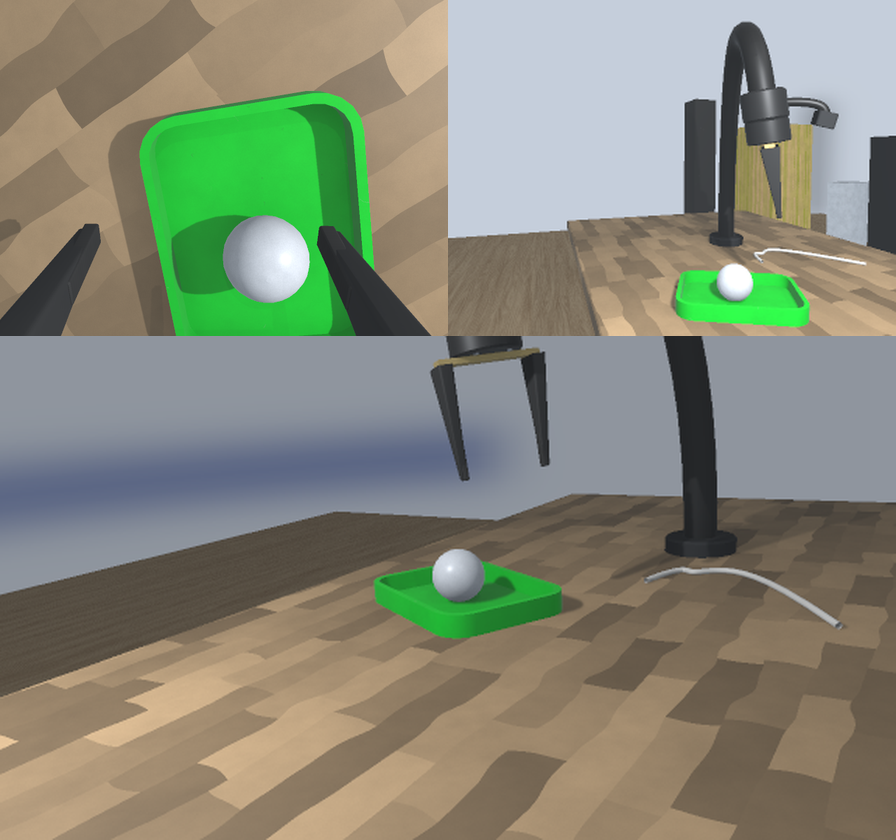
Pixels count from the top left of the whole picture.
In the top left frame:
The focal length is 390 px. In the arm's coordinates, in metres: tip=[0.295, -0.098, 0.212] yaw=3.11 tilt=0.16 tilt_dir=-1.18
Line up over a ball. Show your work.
Ball: pixel (266, 259)
Going straight down, the gripper lands at: (221, 152)
Offset right in the image: about 0.030 m
Offset up in the image: about -0.053 m
Image right, in the arm's axes = (cos(yaw), sin(yaw)) = (cos(3.11), sin(3.11)) = (-1.000, 0.032)
Image up, in the arm's axes = (-sin(yaw), cos(yaw)) = (-0.032, -1.000)
Move = offset right * image right + offset up * image up = 0.030 * (-1.000, 0.032) + (-0.053) * (-0.032, -1.000) = (-0.028, 0.054) m
Target = tip + move = (0.295, -0.098) + (-0.028, 0.054) = (0.267, -0.044) m
Distance to move = sqrt((-0.028)^2 + 0.054^2) = 0.061 m
Already lined up (within 0.02 m)? 0.061 >= 0.02, so no
